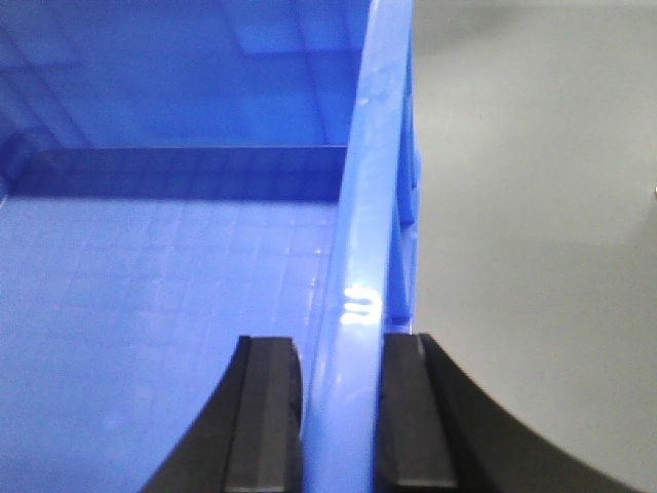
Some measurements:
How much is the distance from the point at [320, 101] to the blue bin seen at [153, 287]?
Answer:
0.159 metres.
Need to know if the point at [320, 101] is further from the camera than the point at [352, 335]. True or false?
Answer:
True.
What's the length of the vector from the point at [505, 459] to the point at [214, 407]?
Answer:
0.048 metres.
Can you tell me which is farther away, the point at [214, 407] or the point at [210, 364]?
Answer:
The point at [210, 364].
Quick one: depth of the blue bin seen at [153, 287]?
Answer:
0.324 metres.
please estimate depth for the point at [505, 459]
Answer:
0.069 metres.
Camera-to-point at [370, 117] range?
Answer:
0.173 metres.
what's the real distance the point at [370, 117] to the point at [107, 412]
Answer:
0.232 metres.
